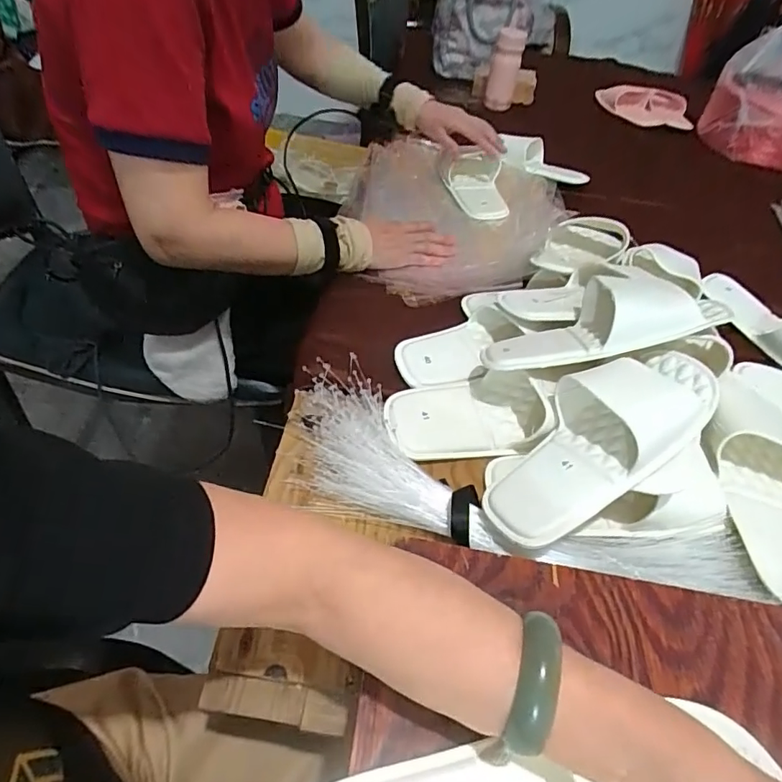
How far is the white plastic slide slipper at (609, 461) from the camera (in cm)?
43.7
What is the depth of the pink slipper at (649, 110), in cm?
140.7
